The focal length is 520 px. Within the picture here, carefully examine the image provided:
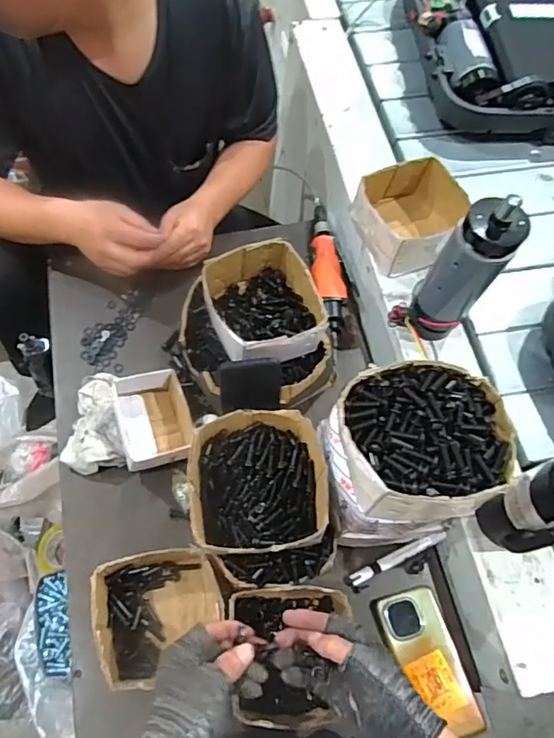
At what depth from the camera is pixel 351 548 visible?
2.255 feet

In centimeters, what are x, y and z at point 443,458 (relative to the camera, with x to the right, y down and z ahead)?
(15.2, 8.4, 48.8)

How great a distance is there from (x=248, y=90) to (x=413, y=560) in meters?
0.77

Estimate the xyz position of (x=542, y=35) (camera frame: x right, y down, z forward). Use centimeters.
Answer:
(73.2, -92.3, 154.1)

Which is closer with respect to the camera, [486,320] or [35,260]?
[35,260]

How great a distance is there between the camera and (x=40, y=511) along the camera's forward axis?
934mm

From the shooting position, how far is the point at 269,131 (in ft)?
3.10

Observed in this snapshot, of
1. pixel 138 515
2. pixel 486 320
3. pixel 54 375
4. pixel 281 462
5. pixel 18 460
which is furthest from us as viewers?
pixel 486 320

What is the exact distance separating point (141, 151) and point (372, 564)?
753 millimetres

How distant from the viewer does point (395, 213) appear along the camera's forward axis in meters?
0.87

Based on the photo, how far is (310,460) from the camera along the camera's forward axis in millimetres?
603

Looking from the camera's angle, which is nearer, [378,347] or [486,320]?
[378,347]

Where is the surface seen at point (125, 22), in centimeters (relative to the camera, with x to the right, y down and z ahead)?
(-21.5, -48.7, 73.1)

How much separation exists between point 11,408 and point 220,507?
0.91 metres

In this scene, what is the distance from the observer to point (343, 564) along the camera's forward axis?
68.1cm

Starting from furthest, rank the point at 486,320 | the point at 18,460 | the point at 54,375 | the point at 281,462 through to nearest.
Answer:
the point at 486,320 > the point at 18,460 > the point at 54,375 > the point at 281,462

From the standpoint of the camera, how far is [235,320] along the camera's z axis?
2.391 ft

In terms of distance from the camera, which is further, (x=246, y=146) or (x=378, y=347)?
(x=246, y=146)

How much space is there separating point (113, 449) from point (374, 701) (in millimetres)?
433

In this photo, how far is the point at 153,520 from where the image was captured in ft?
2.25

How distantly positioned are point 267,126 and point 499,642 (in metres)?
0.87

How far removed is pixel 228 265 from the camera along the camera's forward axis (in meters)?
0.73

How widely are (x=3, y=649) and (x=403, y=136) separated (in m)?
1.31
